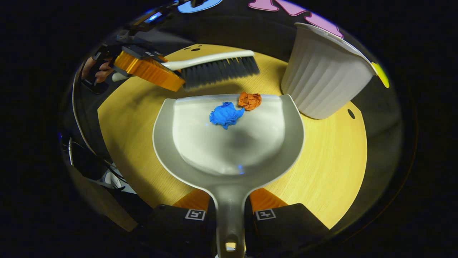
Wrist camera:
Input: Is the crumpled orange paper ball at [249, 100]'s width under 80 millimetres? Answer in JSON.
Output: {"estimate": true}
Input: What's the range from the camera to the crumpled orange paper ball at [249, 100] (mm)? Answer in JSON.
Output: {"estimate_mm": 175}
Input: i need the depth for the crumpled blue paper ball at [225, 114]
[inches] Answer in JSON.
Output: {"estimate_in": 6.9}
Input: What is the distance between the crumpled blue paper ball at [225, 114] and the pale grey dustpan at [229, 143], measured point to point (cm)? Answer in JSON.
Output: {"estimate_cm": 5.0}
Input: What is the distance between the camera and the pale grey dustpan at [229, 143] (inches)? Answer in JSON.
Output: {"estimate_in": 6.7}
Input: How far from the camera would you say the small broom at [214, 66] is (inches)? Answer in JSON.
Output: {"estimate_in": 5.9}
